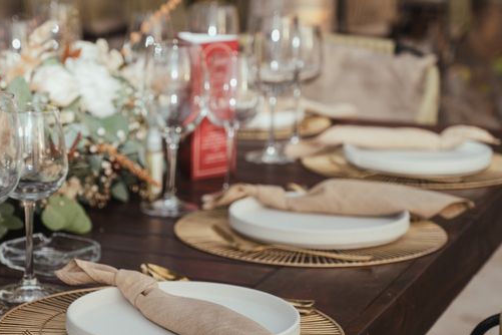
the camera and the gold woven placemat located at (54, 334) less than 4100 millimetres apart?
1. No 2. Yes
2. Yes
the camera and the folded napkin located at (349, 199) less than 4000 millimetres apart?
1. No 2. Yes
2. Yes
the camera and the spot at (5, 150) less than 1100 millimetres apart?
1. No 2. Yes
1. No
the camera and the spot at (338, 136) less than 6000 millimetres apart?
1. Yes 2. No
1. Yes
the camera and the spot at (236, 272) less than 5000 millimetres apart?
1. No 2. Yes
2. Yes
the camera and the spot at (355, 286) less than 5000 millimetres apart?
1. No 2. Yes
2. Yes
